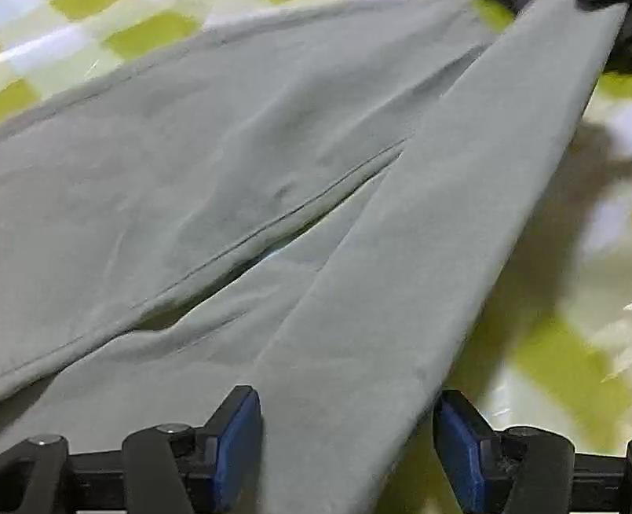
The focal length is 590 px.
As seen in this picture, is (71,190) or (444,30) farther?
(444,30)

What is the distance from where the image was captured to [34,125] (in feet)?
0.967

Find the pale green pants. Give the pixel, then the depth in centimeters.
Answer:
(43, 192), 25.9 centimeters

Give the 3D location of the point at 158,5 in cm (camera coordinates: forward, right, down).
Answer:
(37.5, -11.1, -17.5)

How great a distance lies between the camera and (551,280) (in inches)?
8.71

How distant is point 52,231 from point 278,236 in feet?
0.333

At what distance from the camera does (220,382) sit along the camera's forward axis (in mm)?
199

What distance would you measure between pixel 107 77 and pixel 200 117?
0.071m

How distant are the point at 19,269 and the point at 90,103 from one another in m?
0.123

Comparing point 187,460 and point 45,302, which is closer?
point 187,460

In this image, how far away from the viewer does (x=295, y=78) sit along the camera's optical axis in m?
0.312

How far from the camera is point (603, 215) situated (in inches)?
9.27

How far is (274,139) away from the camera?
283 mm

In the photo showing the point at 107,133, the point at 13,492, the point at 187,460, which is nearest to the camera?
the point at 13,492

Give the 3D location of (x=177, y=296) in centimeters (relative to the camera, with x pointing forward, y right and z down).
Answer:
(22.6, -5.5, 1.6)

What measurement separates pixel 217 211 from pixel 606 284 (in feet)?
0.556

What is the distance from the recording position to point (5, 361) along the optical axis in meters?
0.180

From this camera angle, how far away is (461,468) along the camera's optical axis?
0.352ft
